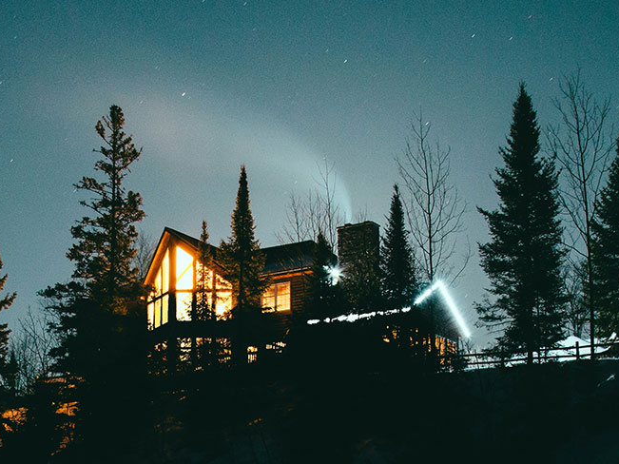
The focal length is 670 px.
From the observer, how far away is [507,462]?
1415 centimetres

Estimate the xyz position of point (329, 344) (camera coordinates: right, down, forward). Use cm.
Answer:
(40, 312, 1898)

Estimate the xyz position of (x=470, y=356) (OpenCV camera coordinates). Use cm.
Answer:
(456, 367, 2091)

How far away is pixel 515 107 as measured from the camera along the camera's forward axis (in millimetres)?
36677

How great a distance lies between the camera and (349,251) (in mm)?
33573

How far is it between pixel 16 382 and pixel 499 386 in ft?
88.0

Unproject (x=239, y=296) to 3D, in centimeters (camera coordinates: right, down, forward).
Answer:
(-322, 276, 2894)

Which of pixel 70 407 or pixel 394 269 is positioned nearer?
pixel 70 407

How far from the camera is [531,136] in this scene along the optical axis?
36233 mm

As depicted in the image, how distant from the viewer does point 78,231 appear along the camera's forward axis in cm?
2777

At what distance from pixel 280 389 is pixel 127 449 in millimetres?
4474

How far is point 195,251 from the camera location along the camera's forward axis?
98.7 feet

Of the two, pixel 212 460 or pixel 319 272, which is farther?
pixel 319 272

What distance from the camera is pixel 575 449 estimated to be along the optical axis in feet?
46.1

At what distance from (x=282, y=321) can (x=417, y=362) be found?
5.45m

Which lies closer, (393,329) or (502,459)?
(502,459)

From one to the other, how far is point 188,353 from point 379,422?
7.76 meters

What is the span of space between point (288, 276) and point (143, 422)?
43.5 ft

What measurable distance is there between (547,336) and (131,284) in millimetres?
19802

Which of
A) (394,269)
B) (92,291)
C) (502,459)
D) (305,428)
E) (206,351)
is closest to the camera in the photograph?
(502,459)

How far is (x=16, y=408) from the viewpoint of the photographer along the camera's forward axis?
62.0 feet

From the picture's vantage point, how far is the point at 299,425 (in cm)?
1695

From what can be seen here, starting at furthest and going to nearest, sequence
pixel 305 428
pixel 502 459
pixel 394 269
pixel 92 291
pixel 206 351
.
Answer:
1. pixel 394 269
2. pixel 92 291
3. pixel 206 351
4. pixel 305 428
5. pixel 502 459
